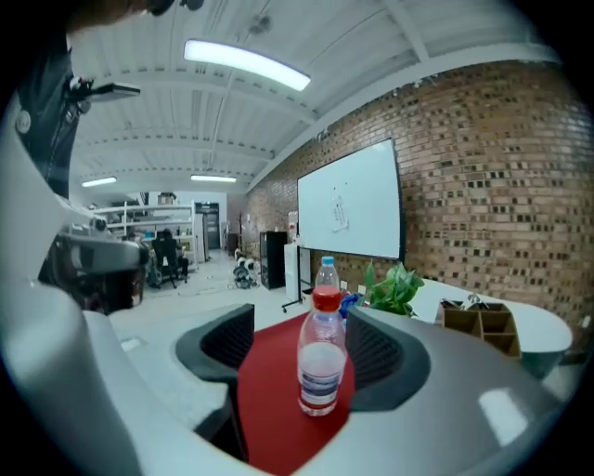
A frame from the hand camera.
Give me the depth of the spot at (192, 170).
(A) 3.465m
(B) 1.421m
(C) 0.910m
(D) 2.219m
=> A
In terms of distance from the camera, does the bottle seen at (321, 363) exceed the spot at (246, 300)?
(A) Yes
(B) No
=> B
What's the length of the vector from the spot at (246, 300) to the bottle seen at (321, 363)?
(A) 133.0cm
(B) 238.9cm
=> B
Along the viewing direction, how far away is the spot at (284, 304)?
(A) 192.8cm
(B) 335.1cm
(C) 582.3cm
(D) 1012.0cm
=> A
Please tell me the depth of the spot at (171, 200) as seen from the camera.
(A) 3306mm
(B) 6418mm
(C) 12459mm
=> A
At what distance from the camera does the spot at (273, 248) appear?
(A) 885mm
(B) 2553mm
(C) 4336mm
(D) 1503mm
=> B
